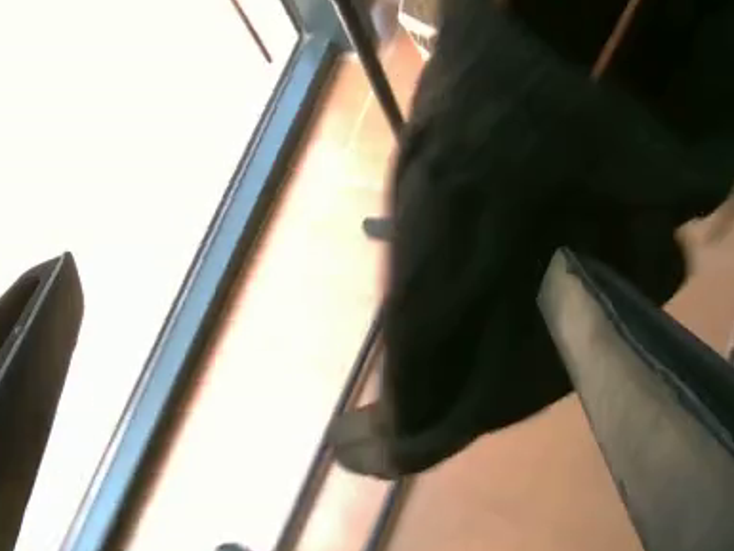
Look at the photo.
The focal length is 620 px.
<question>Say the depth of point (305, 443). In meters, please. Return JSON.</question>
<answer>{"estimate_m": 1.22}</answer>
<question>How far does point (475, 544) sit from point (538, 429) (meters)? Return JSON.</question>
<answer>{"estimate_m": 0.23}</answer>
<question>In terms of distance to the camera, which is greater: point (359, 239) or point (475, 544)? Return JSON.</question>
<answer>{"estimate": "point (359, 239)"}</answer>
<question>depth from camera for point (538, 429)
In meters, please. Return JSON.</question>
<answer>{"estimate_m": 1.13}</answer>
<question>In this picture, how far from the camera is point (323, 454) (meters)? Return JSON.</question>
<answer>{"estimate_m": 1.20}</answer>
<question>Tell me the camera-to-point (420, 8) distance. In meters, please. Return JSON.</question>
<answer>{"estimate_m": 1.20}</answer>
